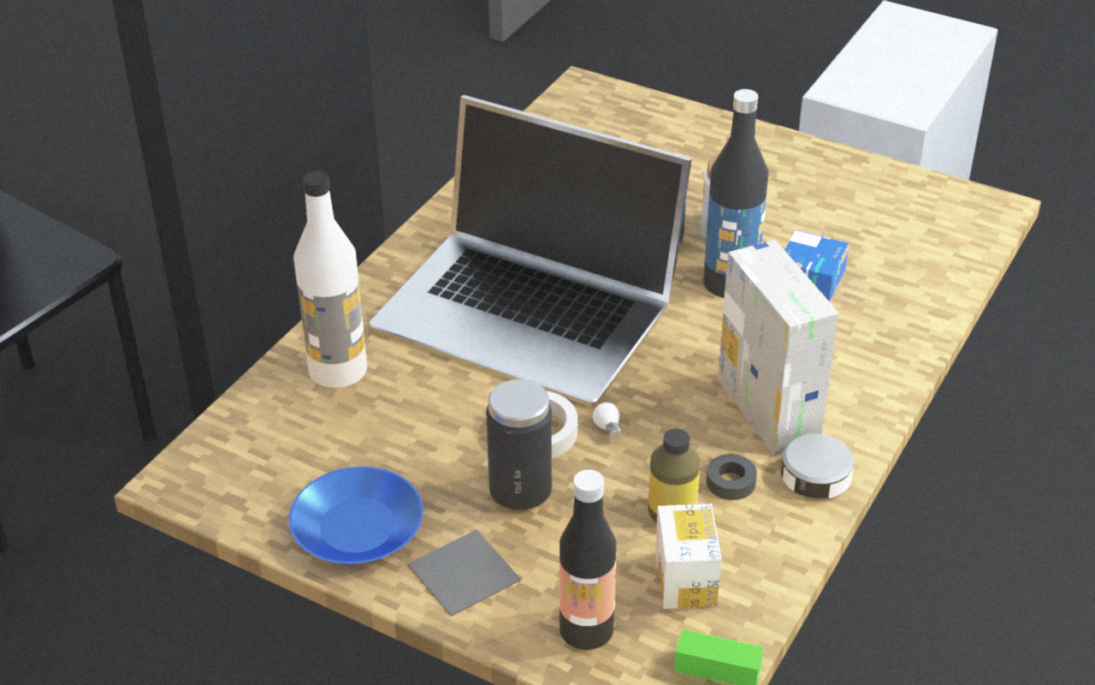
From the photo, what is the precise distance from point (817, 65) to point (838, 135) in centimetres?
138.3

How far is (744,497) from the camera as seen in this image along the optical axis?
6.492 ft

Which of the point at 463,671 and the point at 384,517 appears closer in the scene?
the point at 384,517

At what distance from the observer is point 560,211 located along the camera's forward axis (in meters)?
2.27

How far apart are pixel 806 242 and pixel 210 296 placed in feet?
4.18

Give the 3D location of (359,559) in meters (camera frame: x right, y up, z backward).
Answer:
(-0.214, -0.247, -1.883)

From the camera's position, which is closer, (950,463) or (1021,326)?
(950,463)

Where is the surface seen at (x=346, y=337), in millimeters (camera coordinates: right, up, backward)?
(-253, 6, -2088)

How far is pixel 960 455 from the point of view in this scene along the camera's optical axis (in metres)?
3.35

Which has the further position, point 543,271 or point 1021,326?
point 1021,326

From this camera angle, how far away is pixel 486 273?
229.4 centimetres

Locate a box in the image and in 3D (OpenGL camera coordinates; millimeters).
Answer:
[819,259], at (371, 113, -2258)

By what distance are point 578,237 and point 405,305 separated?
0.837 feet

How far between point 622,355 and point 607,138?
289 mm

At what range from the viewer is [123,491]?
78.51 inches

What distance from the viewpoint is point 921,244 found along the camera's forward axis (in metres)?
2.36

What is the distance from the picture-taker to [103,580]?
311.1cm

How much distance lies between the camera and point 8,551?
3.17m

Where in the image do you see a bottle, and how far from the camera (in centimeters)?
(587, 568), 172.0 centimeters
